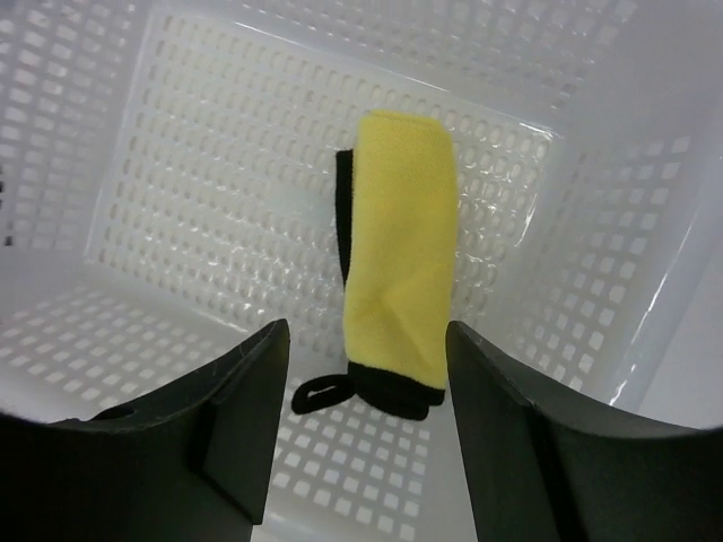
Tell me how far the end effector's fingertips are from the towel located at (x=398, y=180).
Around 9.6 centimeters, I'd say.
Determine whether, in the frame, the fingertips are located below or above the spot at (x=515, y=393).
In the frame, the fingertips are above the spot at (x=515, y=393).
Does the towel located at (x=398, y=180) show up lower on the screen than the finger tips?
No.
